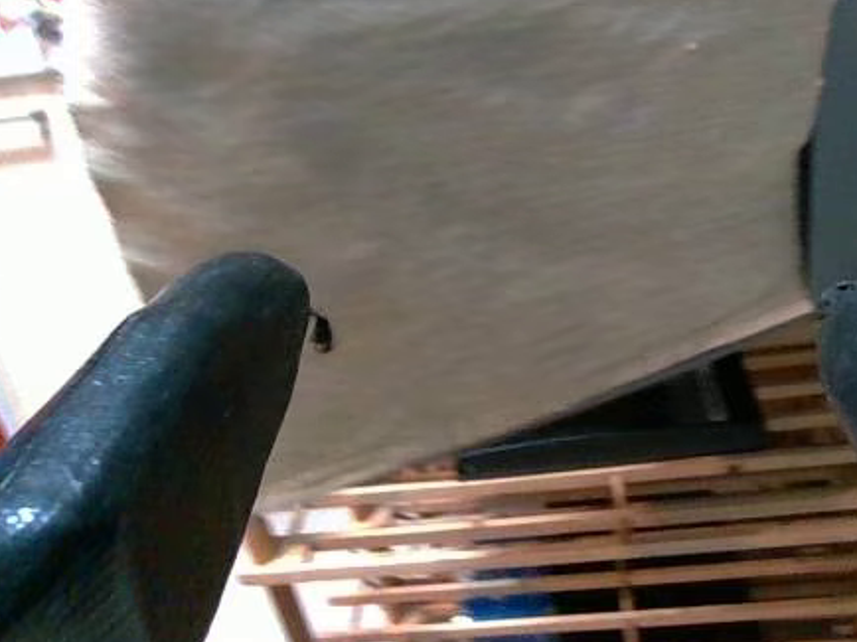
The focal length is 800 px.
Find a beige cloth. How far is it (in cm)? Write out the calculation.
Location: (445, 50)
Endpoints: (81, 130), (808, 130)
Size in pixels = 808 - 81 = 727 px
True size: about 29.7 cm
Distance from the camera = focal length * true size / size in pixels = 800 * 29.7 / 727 = 32.7 cm
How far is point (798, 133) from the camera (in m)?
0.353
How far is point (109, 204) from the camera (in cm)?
30.9
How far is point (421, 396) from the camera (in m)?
0.368
